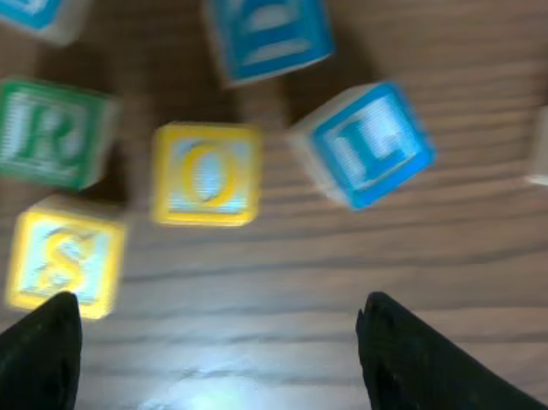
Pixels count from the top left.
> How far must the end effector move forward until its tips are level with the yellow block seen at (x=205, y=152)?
2.1 inches from the fingertips.
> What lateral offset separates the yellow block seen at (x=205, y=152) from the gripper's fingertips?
From here, 0.1 inches left.
